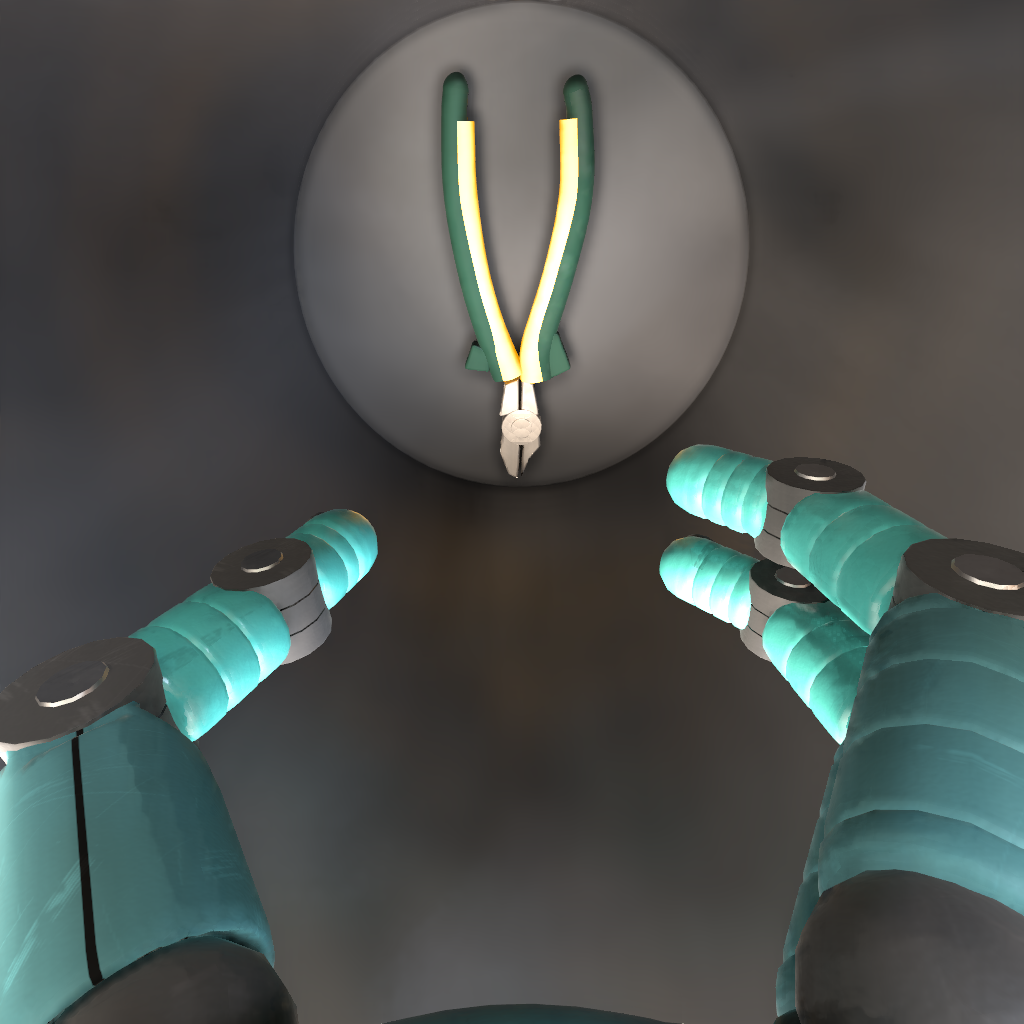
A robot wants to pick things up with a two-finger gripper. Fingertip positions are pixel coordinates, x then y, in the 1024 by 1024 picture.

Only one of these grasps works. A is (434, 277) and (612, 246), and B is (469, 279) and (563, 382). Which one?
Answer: A

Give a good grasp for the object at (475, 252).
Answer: [[439, 310], [588, 317]]

